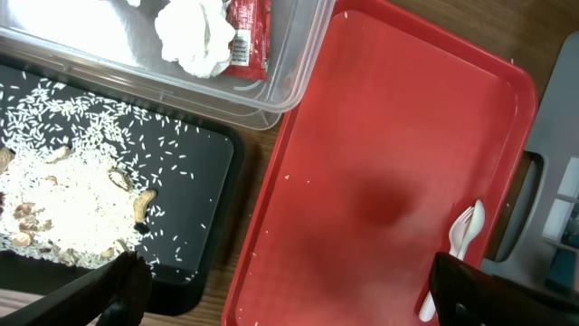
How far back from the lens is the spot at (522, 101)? 14.4 inches
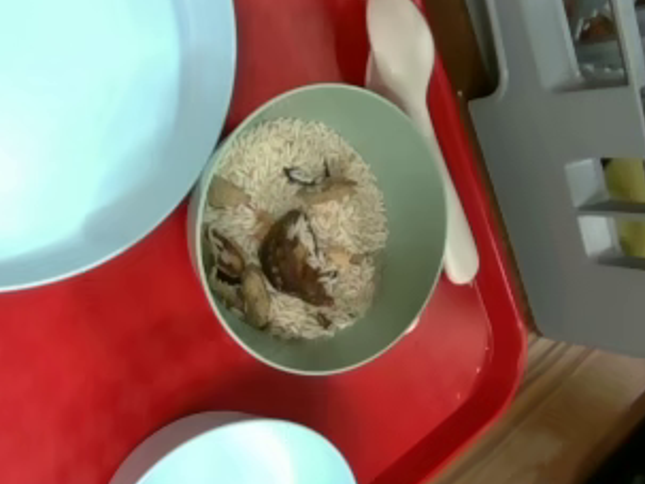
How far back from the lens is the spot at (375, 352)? 12.0 inches
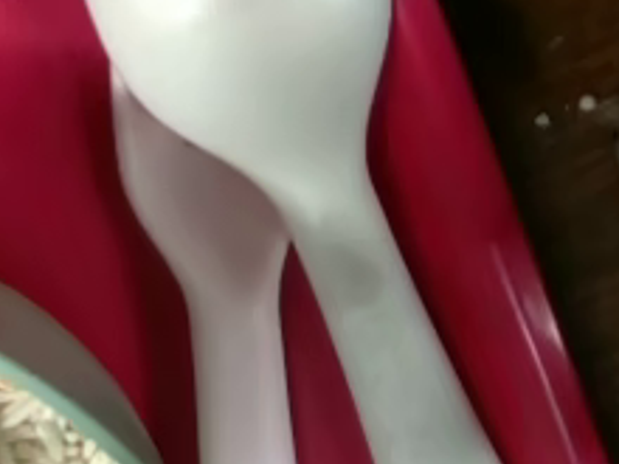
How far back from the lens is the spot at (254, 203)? 4.7 inches
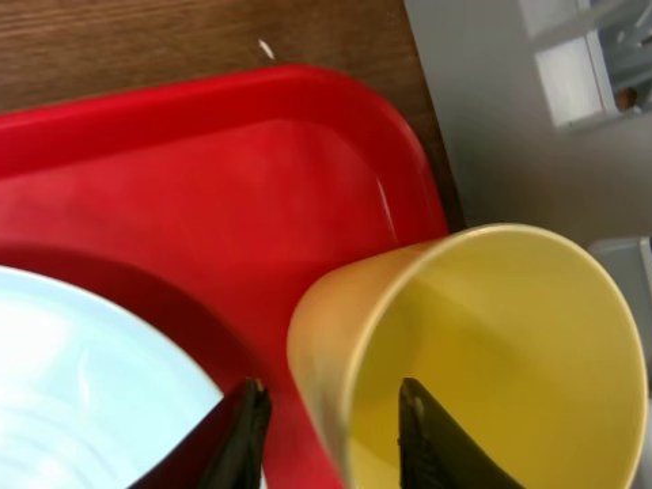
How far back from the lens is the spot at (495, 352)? 5.3 inches
